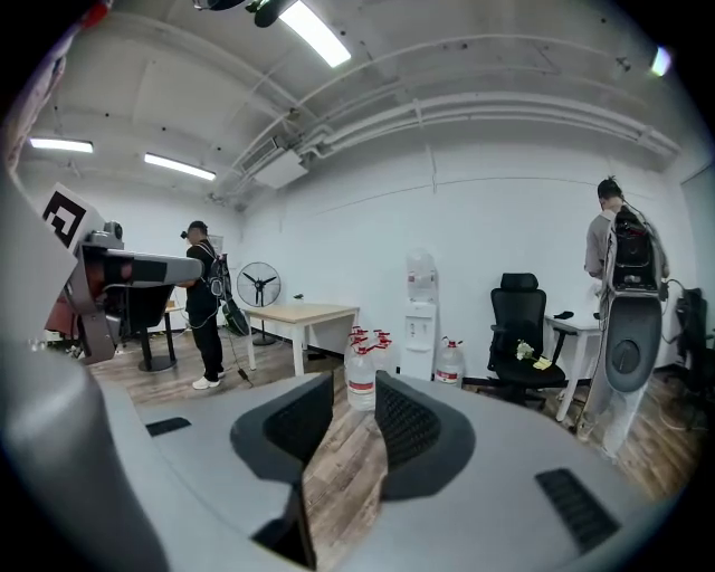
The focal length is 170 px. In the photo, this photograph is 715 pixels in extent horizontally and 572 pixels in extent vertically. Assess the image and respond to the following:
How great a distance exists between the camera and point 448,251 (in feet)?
4.991

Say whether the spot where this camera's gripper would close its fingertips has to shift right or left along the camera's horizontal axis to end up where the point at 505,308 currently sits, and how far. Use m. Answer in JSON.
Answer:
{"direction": "right", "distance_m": 1.281}

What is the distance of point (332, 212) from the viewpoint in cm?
224.5

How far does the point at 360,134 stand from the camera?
1.500 metres

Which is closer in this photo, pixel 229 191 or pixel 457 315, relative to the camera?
pixel 457 315

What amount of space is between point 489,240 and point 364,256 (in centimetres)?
133.9

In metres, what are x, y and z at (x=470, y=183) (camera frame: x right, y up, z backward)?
(1.179, 1.096, -1.375)

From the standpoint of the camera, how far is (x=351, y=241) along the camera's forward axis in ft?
6.814

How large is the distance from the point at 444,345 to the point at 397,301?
65.7 cm

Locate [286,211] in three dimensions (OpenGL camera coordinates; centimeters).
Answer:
(-126.5, 142.6, -278.3)

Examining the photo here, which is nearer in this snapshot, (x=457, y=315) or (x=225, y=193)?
(x=457, y=315)

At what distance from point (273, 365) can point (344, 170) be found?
112.04 inches

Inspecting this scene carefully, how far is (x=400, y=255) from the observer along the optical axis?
1768mm

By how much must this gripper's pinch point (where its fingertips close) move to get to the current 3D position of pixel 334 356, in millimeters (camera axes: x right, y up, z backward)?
(-293, -874, -2137)

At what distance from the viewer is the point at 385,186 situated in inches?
72.79

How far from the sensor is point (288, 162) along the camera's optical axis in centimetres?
199.5

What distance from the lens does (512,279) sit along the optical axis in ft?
3.863

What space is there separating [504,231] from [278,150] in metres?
2.828

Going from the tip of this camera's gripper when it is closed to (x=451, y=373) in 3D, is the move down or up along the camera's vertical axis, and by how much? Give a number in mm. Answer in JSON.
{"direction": "down", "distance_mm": 669}

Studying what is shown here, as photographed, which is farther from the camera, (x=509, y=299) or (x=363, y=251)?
(x=363, y=251)

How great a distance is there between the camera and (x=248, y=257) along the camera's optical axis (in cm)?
348.4

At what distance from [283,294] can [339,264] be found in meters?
1.262

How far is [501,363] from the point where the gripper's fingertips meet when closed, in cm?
142.5

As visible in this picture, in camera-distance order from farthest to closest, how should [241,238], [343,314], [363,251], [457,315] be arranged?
[241,238] → [363,251] → [343,314] → [457,315]

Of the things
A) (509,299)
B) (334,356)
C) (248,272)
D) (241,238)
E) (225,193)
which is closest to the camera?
(509,299)

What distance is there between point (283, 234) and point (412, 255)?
7.710 ft

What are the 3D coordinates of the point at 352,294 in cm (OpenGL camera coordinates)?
(-4.7, -5.3, -207.2)
